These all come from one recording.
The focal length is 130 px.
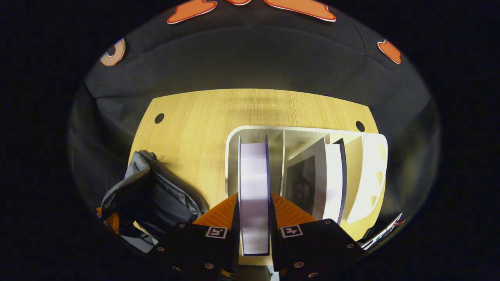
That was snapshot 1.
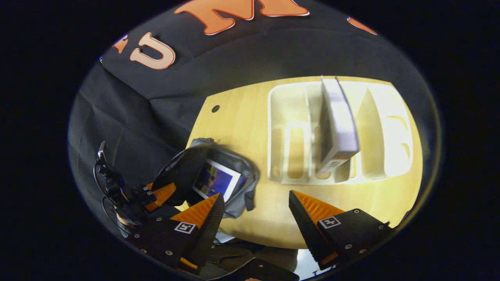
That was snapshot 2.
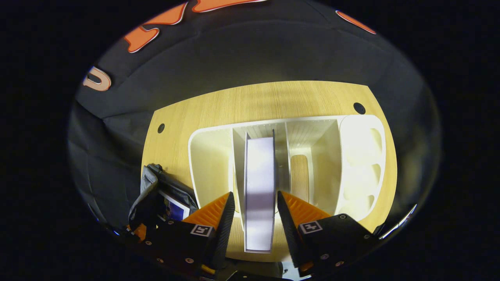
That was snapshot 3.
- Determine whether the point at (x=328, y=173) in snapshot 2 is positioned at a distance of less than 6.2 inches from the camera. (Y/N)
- N
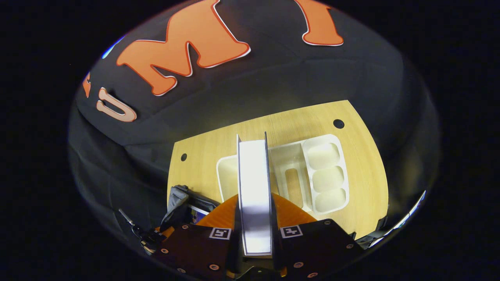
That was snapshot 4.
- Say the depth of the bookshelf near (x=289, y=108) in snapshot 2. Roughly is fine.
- 13 inches
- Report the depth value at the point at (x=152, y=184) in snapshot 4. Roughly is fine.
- 34 inches
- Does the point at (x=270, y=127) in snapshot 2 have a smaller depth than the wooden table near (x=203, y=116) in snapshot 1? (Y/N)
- Y
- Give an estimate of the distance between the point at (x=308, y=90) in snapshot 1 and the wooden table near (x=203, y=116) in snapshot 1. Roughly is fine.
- 17 inches
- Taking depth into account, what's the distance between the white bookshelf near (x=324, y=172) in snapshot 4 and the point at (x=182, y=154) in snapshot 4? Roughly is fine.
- 30 inches
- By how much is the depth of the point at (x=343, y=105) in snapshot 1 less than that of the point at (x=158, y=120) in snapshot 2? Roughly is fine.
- 17 inches
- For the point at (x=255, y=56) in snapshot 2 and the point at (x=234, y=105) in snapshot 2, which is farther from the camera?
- the point at (x=234, y=105) in snapshot 2
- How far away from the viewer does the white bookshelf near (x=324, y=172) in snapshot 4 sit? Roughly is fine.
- 11 inches
